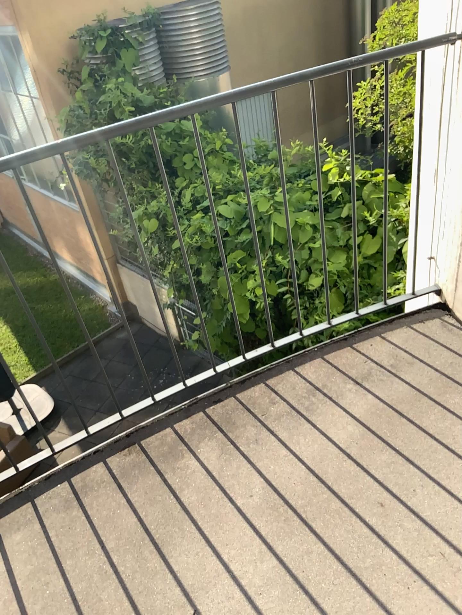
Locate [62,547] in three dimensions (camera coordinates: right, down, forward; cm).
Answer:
(-50, 72, 153)

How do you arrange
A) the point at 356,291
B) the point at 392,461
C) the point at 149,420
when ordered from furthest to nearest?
the point at 356,291 → the point at 149,420 → the point at 392,461

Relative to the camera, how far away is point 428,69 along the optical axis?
1.89 metres

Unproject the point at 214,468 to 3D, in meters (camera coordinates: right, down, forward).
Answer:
(-0.06, 0.53, 1.68)

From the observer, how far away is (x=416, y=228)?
2.26 meters

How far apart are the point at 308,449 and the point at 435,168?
115 centimetres

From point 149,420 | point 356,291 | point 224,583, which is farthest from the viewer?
point 356,291

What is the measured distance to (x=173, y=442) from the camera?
5.90 feet

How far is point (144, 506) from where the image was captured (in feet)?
5.25

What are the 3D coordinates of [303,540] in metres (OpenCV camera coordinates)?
(0.20, 0.65, 1.44)

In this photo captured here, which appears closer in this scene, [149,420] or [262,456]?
[262,456]

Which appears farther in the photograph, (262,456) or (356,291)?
(356,291)

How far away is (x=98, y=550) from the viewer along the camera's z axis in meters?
1.51

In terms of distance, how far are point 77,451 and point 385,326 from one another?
4.17 ft

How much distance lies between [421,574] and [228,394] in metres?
0.87

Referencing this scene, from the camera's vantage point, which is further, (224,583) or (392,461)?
(392,461)

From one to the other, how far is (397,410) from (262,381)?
495 millimetres

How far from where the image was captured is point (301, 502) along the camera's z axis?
1.54m

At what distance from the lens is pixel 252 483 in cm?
161

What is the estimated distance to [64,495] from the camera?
5.52ft

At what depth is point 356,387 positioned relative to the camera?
1865 millimetres

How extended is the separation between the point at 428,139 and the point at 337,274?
2.28 meters

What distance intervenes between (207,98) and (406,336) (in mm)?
1185
